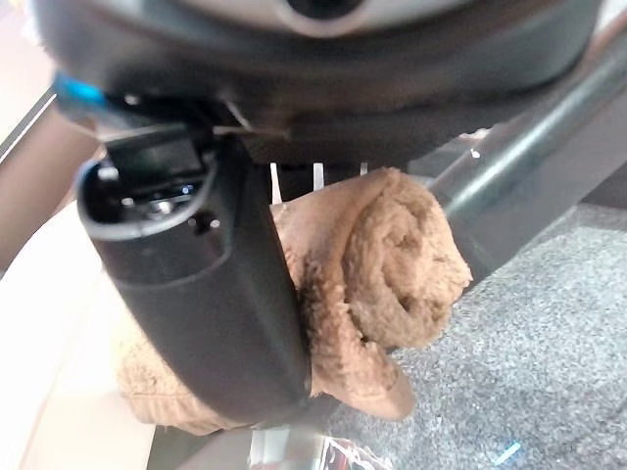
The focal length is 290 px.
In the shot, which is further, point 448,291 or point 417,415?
point 417,415

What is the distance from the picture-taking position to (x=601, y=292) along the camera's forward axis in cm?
39.0

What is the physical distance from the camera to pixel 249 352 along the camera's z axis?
0.244 ft

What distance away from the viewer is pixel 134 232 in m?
0.053

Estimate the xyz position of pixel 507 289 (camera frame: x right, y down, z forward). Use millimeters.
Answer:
(300, 70, 453)

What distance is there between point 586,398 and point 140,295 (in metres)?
0.496

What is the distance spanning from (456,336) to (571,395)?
144 millimetres

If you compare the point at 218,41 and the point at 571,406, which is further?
the point at 571,406

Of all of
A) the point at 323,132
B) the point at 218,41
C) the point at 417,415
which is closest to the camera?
the point at 218,41

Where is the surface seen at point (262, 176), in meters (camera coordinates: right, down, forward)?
(-0.012, -0.016, 0.073)

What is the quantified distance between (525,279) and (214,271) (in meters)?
0.518

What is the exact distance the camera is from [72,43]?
43 millimetres

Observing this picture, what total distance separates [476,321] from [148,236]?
1.656ft

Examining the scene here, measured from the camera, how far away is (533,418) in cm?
36.6

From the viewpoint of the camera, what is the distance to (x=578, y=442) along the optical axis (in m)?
0.335

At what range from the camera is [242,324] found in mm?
71

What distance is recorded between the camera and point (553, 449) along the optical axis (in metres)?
0.343

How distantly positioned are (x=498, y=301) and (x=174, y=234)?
20.18 inches

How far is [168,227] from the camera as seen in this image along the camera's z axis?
5.4cm

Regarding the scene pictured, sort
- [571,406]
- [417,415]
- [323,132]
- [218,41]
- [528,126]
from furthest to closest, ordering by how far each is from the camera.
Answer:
1. [417,415]
2. [571,406]
3. [528,126]
4. [323,132]
5. [218,41]

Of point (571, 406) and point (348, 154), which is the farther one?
point (571, 406)

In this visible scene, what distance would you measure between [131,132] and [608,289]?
21.46 inches

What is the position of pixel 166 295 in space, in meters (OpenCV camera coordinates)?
(-0.030, 0.011, 0.061)
